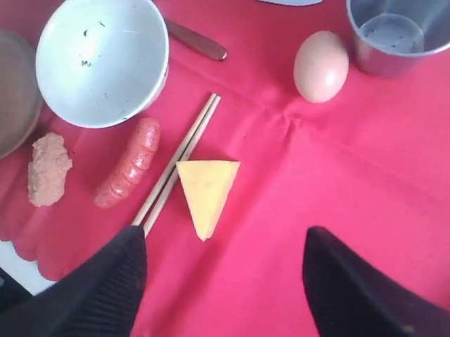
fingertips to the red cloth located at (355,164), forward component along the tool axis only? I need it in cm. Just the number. 16.6
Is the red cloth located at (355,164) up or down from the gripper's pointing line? down
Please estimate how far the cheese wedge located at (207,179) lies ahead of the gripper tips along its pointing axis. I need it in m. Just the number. 0.160
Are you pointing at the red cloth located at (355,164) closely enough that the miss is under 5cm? no
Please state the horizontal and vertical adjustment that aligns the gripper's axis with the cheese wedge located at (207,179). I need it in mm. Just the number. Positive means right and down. [-11, 47]
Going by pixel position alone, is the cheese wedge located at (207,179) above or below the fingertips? above
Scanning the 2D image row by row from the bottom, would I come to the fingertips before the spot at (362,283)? no
